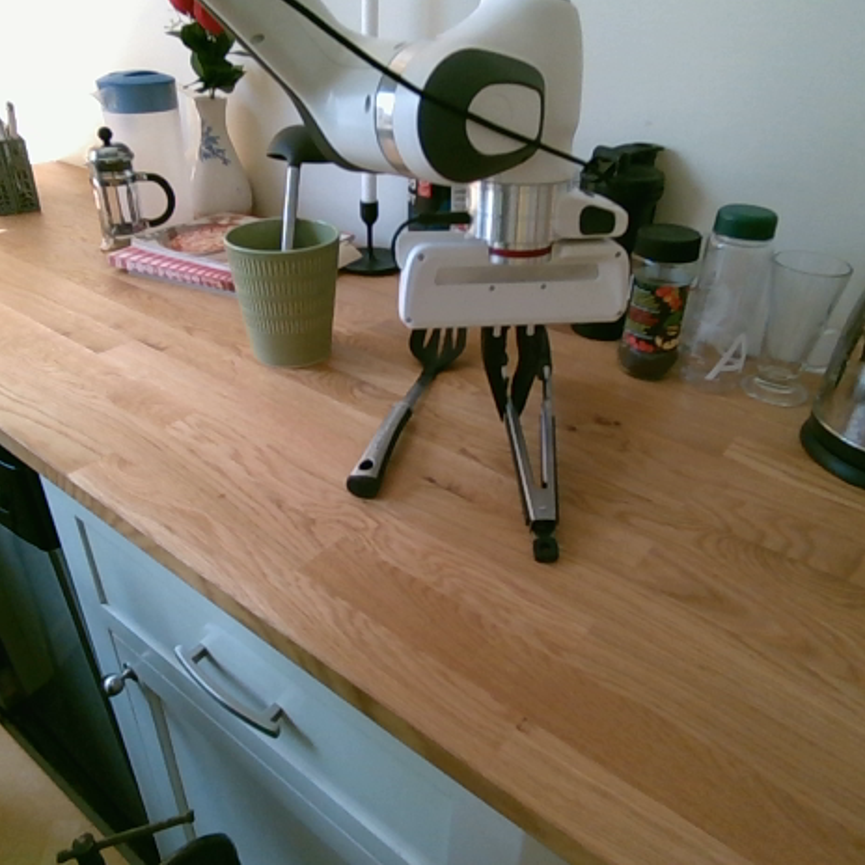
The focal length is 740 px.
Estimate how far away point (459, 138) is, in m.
0.485
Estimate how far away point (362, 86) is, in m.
0.518
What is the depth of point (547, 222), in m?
0.577
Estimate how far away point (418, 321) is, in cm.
63.1
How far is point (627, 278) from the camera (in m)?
0.620
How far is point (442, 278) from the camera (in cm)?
61.8
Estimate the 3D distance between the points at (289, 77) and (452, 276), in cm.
19.7
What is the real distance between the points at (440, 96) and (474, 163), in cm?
5.0
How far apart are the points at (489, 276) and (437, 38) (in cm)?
19.2
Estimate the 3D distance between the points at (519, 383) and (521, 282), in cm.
9.6
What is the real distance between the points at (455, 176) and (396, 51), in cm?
9.4
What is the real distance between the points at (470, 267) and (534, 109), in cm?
14.1
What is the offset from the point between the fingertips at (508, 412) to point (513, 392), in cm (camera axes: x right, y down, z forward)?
0.3, -1.9, -1.5
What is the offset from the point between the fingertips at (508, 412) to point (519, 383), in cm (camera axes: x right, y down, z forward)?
0.7, -2.7, -2.5
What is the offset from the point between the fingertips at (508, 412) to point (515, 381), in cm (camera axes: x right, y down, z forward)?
0.3, -2.9, -2.6
